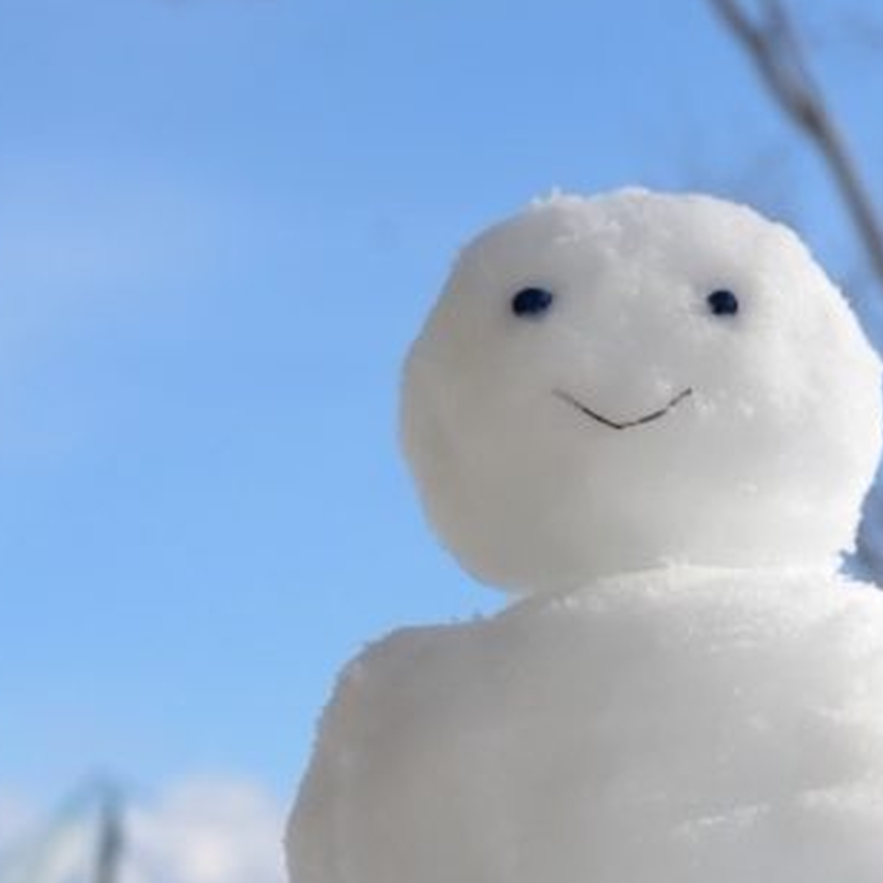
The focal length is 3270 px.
Prompt: To pick up the round snowball seen at x=638, y=395, how wide is it across? Reply in plain English.
Response: Approximately 0.131 m.

Prompt: Determine the length of the curved smiling mouth. Reply in plain English.
Response: My estimate is 0.036 m.

Prompt: How far does the round snowball seen at x=638, y=395 lie from the point of view of this shot? Reply in plain English.
Response: Looks like 0.888 m.

